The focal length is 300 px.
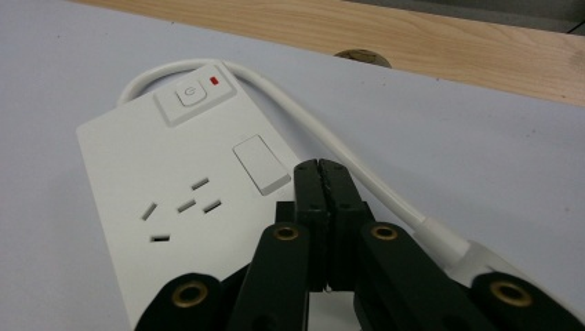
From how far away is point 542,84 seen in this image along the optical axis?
0.654 ft

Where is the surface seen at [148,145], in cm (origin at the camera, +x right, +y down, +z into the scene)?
(-6.8, -0.9, 14.1)

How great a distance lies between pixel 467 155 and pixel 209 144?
12.8 centimetres

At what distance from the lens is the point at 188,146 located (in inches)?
5.46

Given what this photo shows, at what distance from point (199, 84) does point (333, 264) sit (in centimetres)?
11.9

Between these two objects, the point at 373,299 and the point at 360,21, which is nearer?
the point at 373,299

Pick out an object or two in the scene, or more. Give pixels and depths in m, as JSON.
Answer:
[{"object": "blank white rocker panel", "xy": [260, 164], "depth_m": 0.129}, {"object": "power button", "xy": [188, 91], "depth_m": 0.155}]

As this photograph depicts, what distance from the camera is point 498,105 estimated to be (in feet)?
0.545

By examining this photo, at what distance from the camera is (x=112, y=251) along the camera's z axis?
0.116 metres

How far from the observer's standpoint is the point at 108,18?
250 mm

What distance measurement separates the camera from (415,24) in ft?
0.803

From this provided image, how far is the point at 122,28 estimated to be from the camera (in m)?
0.241

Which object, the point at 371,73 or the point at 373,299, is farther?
the point at 371,73

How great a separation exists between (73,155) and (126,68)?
0.244 ft

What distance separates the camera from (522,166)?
146 millimetres

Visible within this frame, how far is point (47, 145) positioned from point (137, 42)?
100 mm

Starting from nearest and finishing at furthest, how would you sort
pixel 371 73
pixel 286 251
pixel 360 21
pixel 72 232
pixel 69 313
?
pixel 286 251 < pixel 69 313 < pixel 72 232 < pixel 371 73 < pixel 360 21

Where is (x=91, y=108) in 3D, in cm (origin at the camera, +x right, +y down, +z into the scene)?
(-13.1, -3.7, 19.5)
